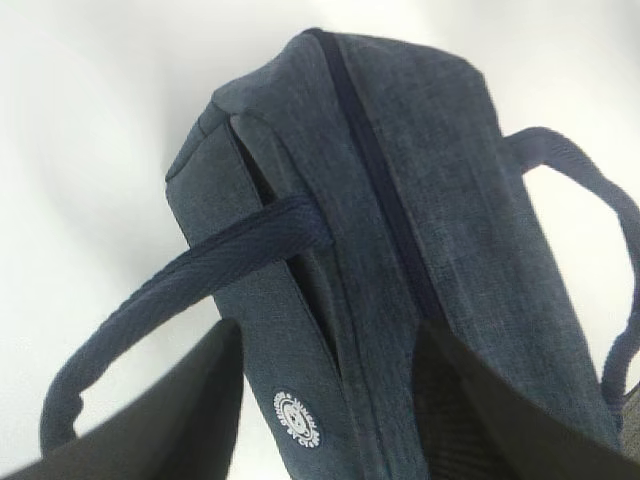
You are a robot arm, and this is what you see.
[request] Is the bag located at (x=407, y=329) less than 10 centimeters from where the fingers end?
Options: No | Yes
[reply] Yes
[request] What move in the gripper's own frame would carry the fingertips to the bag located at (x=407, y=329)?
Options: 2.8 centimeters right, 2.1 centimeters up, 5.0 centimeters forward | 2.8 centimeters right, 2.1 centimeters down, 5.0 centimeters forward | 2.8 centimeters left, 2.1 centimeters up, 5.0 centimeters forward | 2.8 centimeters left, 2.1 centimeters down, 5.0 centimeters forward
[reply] 2.8 centimeters right, 2.1 centimeters down, 5.0 centimeters forward
